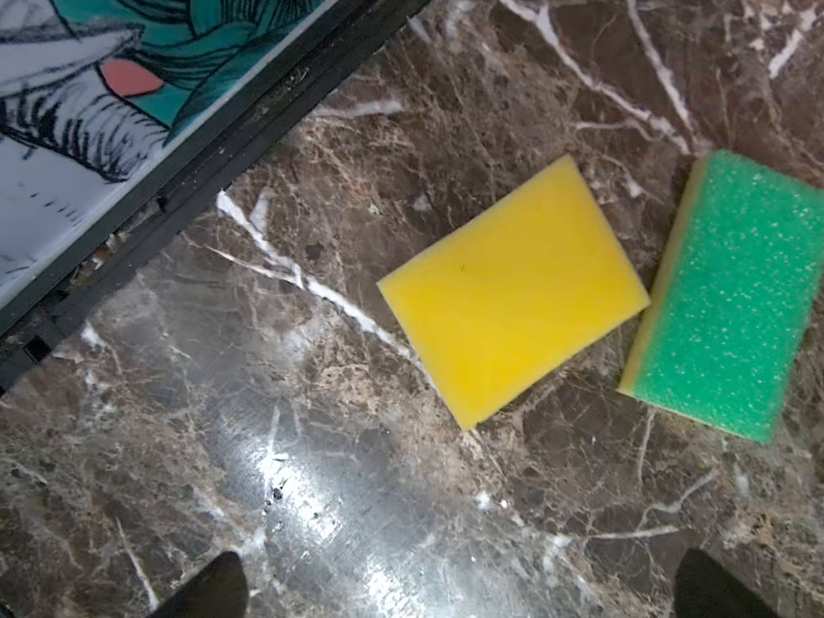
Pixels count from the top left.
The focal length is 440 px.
<question>If the arm is centered on the smooth yellow foam block at (528,281) and needs to be centered on the bright green sponge, does it move left or right in the camera view?</question>
<answer>right</answer>
<question>Which side of the smooth yellow foam block at (528,281), right or left in the image, would need padding to protect it from a sideways knock against the bright green sponge?</question>
<answer>right</answer>
